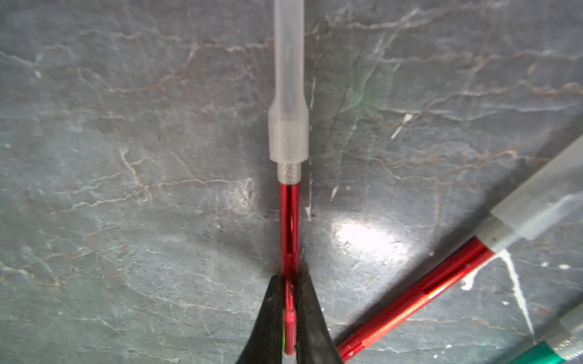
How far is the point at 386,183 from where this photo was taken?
73mm

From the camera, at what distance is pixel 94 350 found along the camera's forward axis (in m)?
0.135

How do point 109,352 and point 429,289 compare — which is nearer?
point 429,289

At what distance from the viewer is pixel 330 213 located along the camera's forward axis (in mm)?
80

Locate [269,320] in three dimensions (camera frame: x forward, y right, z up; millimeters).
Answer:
(67, -7, -45)

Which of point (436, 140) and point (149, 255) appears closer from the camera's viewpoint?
point (436, 140)

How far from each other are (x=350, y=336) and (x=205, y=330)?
80 mm

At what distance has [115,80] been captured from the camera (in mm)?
68

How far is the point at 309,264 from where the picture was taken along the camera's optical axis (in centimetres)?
9.1

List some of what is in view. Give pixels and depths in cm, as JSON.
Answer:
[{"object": "red carving knife", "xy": [289, 227], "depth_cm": 8.0}]

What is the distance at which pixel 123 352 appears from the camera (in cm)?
13.2

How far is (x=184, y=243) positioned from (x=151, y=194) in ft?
0.082

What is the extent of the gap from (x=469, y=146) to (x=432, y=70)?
2.7 cm

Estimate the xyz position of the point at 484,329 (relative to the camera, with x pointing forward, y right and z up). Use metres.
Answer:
(0.097, 0.092, -0.069)

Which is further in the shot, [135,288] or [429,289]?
[135,288]

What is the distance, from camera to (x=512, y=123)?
0.205ft

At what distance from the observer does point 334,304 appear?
99 mm
